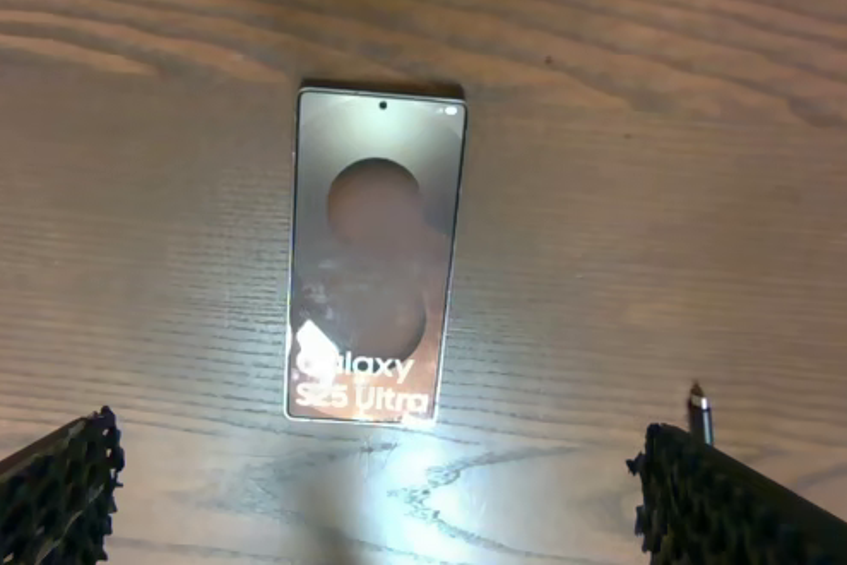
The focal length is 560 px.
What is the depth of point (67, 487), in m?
0.079
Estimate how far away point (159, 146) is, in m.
0.257
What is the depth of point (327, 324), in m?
0.275
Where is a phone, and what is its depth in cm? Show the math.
Position in the image: (380, 139)
Endpoints: (367, 422), (382, 93)
Apparent size = sqrt((382 - 367)**2 + (422 - 93)**2) = 329 px
Actual size ~ 16.3 cm
Distance from the camera = focal length * actual size / apparent size = 560 * 16.3 / 329 = 27.7 cm
